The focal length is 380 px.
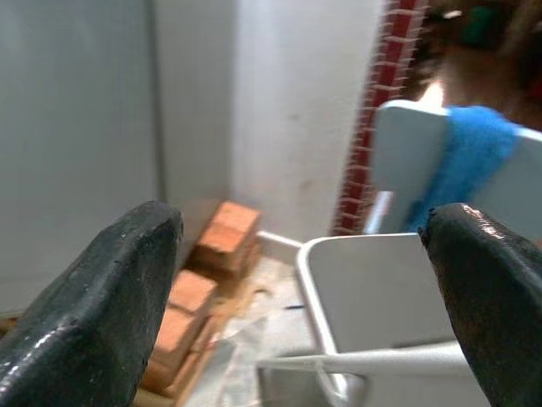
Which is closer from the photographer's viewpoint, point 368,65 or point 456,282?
point 456,282

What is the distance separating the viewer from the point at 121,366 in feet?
0.223

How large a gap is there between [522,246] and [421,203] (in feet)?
2.339

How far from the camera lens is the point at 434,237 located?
3.76 inches

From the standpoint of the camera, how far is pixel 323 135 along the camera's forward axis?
0.947m

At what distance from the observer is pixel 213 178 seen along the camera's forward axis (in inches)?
37.35

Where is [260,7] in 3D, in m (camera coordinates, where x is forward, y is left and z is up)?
(0.850, 0.024, 0.450)

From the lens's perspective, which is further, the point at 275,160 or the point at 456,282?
the point at 275,160

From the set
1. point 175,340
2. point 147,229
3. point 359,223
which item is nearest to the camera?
point 147,229

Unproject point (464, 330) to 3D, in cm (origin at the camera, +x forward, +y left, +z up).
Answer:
(8.2, -4.2, -2.8)

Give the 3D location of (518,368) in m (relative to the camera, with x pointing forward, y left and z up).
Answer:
(0.066, -0.044, -0.029)

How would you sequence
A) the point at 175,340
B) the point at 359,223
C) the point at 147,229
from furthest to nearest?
the point at 359,223
the point at 175,340
the point at 147,229

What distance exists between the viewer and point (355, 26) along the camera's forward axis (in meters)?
0.814

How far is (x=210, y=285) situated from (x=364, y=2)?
70.4cm

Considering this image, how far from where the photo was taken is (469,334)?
80 millimetres

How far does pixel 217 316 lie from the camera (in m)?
0.978

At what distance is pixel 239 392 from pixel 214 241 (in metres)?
0.356

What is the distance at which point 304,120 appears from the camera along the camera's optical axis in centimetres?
94.3

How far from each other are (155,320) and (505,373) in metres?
0.071

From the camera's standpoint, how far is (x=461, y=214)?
0.290 ft

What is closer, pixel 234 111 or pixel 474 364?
pixel 474 364

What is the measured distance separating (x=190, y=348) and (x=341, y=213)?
0.509m

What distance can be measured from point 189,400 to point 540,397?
90.2 cm
